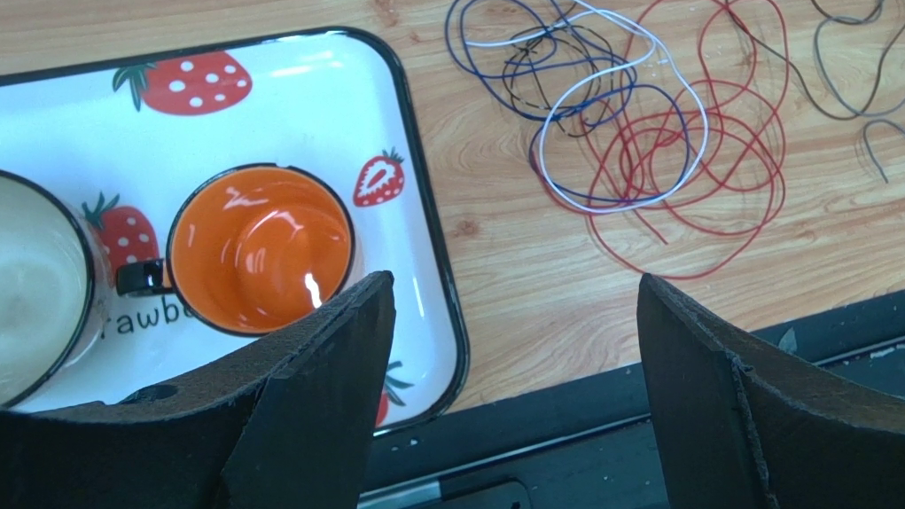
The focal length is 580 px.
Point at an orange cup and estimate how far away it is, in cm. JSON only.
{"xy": [259, 246], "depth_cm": 34.4}
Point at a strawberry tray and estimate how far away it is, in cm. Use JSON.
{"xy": [423, 199], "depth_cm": 38.2}
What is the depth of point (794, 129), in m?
0.45
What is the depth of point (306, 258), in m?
0.35
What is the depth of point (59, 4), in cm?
37.4
